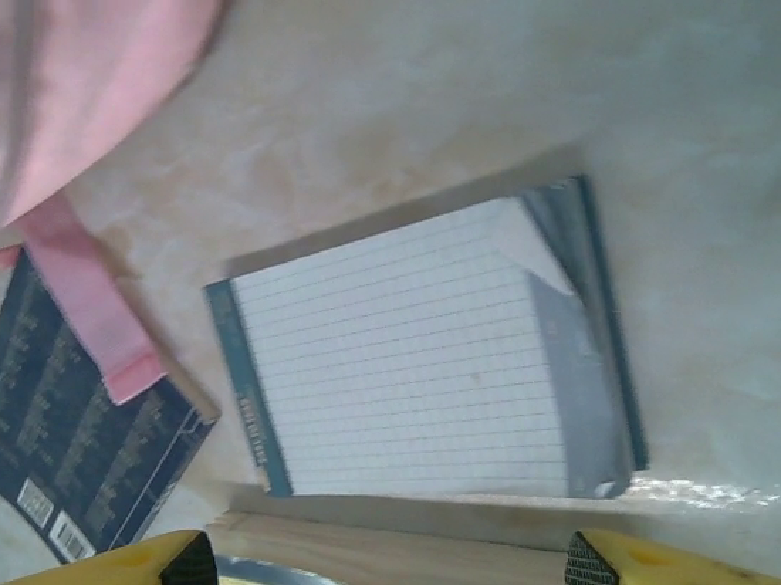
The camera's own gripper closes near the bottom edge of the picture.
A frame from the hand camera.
[INFO] lateral correction for the pink strap: left 14.0 centimetres
[INFO] side offset from the fingertips to the notepad: right 1.0 centimetres
